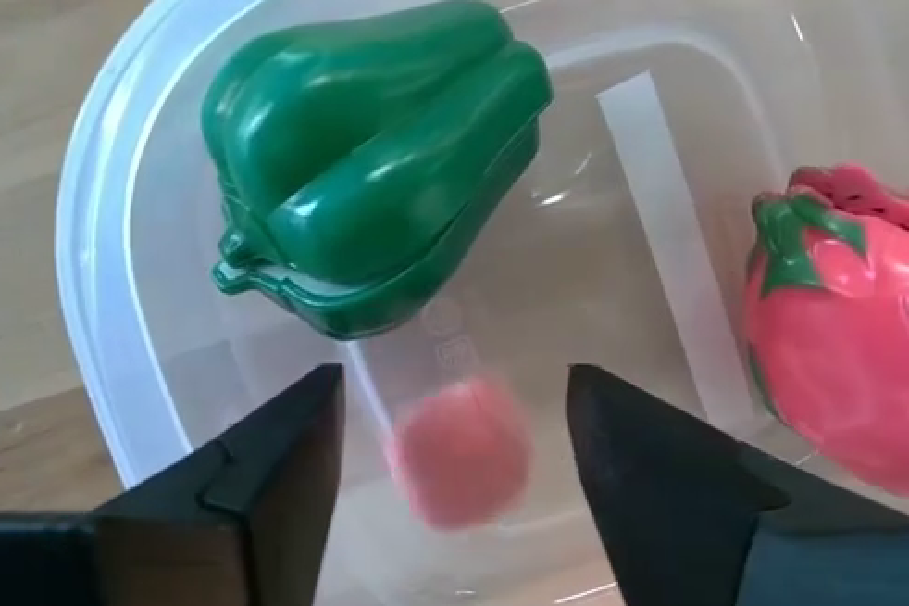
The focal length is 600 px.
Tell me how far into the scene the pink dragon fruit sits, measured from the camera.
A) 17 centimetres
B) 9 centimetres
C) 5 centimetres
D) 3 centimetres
B
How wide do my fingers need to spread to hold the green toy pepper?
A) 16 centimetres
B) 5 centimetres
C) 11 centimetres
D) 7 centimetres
B
